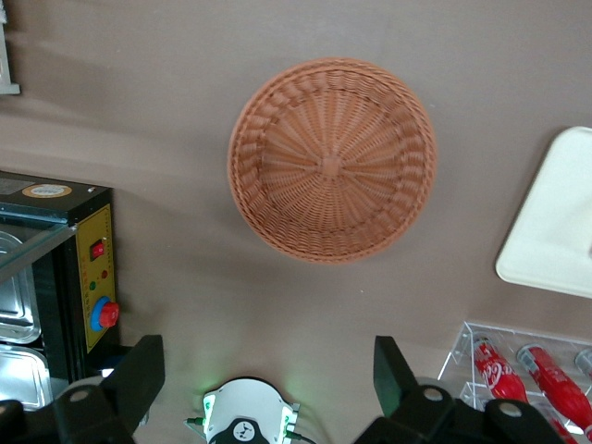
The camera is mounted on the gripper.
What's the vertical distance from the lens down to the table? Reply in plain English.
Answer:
It's 0.556 metres up.
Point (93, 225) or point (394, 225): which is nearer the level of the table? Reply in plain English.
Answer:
It's point (394, 225).
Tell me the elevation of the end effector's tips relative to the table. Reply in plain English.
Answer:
I'd estimate 0.425 metres.
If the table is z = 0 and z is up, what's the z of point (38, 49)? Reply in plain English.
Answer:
It's 0.000 metres up.
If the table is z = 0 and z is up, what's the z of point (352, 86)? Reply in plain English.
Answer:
Its height is 0.025 metres.
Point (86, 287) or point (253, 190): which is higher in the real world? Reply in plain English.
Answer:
It's point (86, 287).
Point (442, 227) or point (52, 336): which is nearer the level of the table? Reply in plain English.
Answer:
It's point (442, 227).
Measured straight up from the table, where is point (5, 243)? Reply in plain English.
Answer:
Its height is 0.158 metres.
